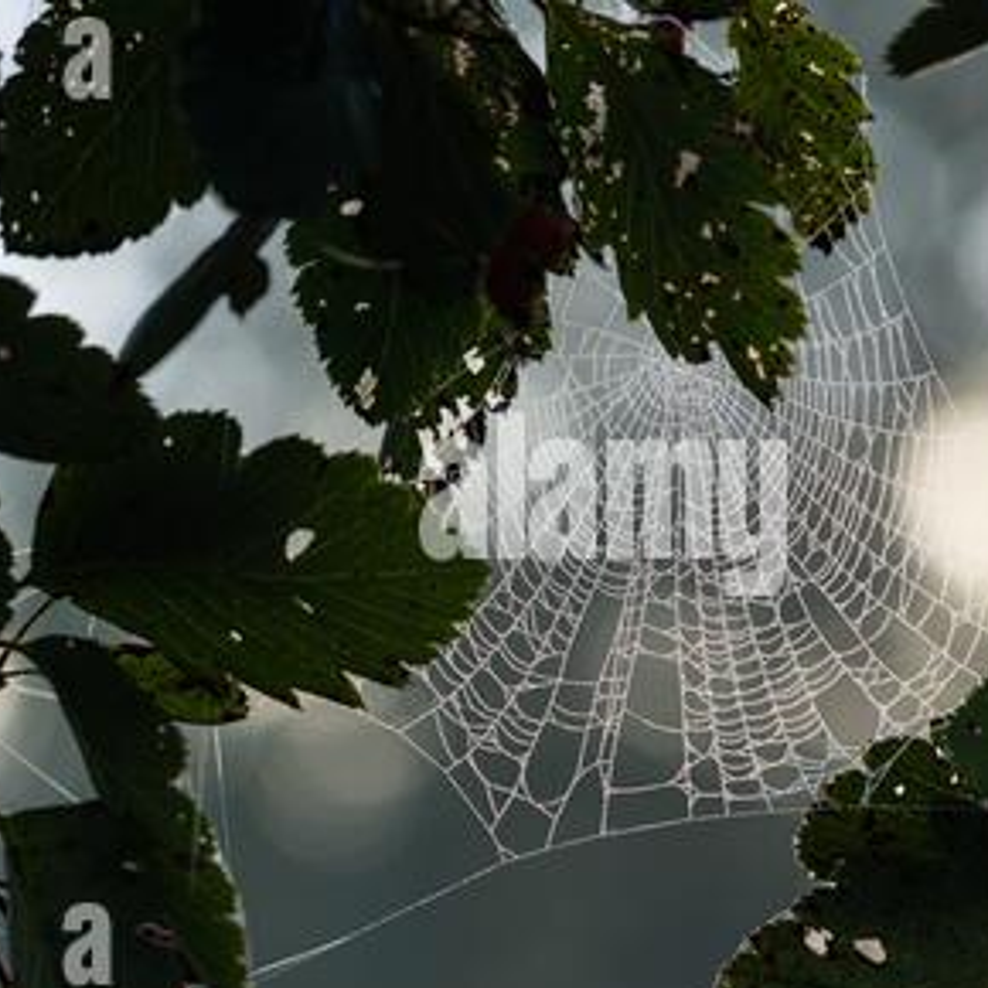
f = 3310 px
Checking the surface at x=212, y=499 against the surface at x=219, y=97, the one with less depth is the surface at x=219, y=97.
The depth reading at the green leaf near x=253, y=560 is 52.4 cm.
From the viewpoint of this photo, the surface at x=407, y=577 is 53.6 cm away.
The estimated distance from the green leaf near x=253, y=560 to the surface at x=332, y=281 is 8.7 cm.
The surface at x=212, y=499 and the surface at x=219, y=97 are 11.8 cm apart.
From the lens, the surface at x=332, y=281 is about 59.4 cm away.
